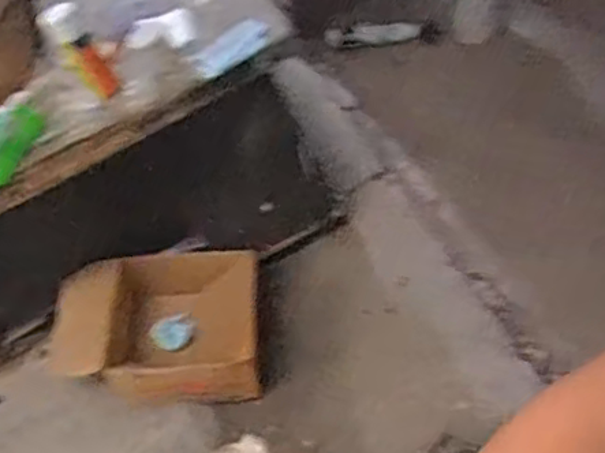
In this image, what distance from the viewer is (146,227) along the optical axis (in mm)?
1951

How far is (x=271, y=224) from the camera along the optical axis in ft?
6.622

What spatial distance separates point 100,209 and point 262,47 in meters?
0.652

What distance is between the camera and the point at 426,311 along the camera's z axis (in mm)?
1776

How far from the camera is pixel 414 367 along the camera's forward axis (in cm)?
171.4

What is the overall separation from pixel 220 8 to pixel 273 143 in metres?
0.339

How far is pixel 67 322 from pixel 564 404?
1.575 m

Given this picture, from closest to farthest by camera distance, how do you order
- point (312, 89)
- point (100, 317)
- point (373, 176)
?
point (100, 317)
point (373, 176)
point (312, 89)

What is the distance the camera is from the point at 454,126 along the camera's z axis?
7.151 ft

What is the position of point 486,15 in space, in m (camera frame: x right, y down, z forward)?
(0.501, -0.573, 2.064)

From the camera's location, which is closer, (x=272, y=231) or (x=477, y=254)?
(x=477, y=254)

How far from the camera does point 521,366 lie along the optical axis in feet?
5.374

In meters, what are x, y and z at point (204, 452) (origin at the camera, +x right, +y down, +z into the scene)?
(-0.215, 0.494, 1.677)

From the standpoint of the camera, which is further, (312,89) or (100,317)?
(312,89)

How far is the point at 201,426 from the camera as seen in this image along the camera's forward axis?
1.708 meters

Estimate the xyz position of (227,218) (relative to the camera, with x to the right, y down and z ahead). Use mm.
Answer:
(-195, -19, 1988)

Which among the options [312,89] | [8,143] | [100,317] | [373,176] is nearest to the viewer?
[8,143]

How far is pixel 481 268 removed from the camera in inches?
70.66

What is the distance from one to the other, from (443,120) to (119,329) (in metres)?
1.086

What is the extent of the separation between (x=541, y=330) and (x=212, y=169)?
85.8 centimetres

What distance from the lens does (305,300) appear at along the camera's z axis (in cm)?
190.2

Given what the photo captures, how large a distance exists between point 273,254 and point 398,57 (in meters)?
0.699

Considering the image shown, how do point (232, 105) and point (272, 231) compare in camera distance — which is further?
point (272, 231)
